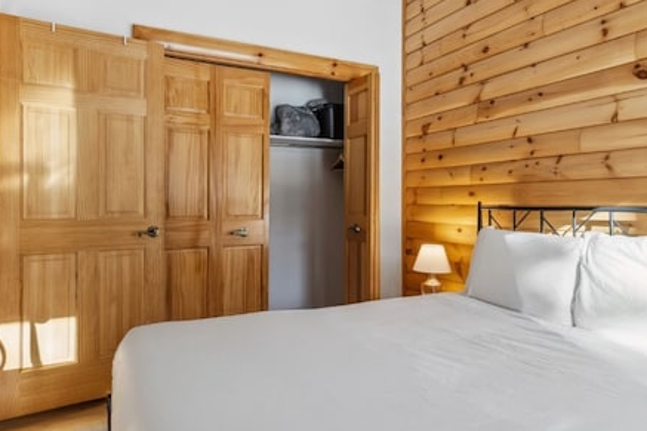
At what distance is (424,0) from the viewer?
11.0 ft

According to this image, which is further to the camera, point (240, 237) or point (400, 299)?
point (240, 237)

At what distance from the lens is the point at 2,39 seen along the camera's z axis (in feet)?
7.54

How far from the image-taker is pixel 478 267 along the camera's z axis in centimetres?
226

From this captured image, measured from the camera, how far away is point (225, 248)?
3.16m

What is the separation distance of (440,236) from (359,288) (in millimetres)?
885

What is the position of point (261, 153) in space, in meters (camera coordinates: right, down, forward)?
(-0.47, -0.47, 3.29)

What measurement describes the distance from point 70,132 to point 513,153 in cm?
255

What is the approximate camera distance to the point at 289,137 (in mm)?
3821

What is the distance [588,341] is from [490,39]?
194 centimetres

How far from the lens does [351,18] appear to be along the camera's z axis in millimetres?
3415

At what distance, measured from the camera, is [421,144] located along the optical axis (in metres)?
3.36

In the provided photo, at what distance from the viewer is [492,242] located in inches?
87.1

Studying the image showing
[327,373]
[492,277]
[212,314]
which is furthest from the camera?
[212,314]

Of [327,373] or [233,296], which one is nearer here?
[327,373]

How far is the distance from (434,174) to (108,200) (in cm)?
219

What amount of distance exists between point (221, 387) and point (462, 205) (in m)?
2.23

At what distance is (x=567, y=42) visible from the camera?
2268 millimetres

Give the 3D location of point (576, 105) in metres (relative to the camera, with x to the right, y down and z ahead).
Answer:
(1.30, -0.56, 2.24)

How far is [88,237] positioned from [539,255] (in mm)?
2379

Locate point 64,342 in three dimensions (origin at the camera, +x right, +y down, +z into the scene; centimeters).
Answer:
(-146, 72, 246)

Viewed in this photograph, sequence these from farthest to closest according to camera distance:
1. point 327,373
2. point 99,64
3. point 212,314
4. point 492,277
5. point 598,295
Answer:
point 212,314
point 99,64
point 492,277
point 598,295
point 327,373

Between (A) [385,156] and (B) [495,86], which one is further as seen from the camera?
(A) [385,156]
